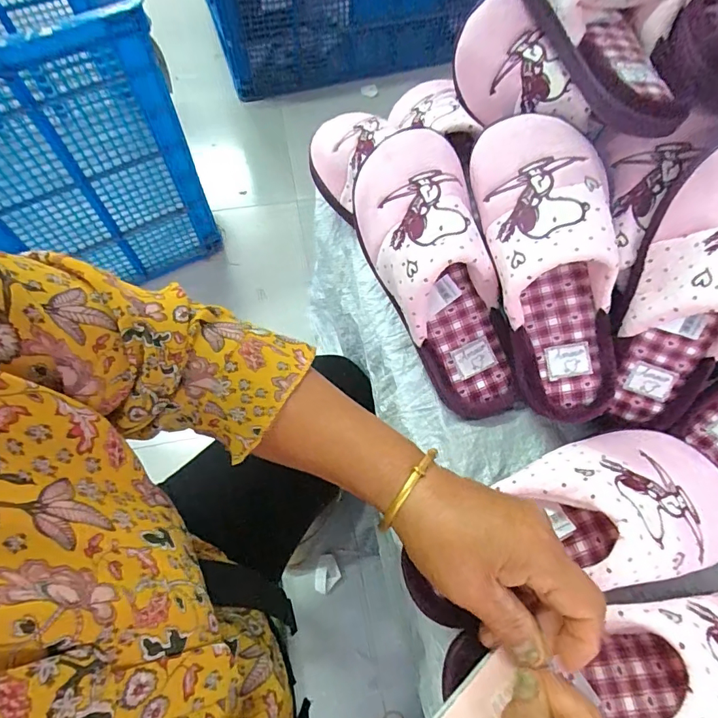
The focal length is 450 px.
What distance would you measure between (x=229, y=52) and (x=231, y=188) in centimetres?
38.2

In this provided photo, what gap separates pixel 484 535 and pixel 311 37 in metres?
1.469

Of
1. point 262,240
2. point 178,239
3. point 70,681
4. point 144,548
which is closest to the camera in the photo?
point 70,681

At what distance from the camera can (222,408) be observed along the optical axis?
300 millimetres

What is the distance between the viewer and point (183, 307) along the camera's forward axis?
30.2 centimetres

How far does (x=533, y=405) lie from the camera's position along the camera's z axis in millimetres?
363

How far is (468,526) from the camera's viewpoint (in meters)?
0.254

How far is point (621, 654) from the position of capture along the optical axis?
0.960 feet

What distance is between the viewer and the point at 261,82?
1.366 m

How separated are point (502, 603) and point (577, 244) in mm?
233

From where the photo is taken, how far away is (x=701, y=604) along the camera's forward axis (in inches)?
11.06

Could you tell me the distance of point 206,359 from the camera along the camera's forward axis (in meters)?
0.295

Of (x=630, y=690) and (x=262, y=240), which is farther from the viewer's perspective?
(x=262, y=240)

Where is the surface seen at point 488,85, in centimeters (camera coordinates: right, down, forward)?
(11.3, -24.0, 39.8)

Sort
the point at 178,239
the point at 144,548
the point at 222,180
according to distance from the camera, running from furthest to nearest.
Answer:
the point at 222,180 → the point at 178,239 → the point at 144,548

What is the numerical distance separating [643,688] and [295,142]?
4.687ft

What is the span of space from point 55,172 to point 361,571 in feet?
2.798

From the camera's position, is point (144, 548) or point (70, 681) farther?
point (144, 548)

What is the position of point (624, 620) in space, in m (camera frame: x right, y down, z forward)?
(0.158, 0.156, 0.270)

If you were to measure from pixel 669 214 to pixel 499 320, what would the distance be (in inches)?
5.65

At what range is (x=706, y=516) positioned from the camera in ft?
1.006

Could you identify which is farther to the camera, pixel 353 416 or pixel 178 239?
pixel 178 239

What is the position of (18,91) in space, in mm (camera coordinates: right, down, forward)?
(-471, -369, 630)
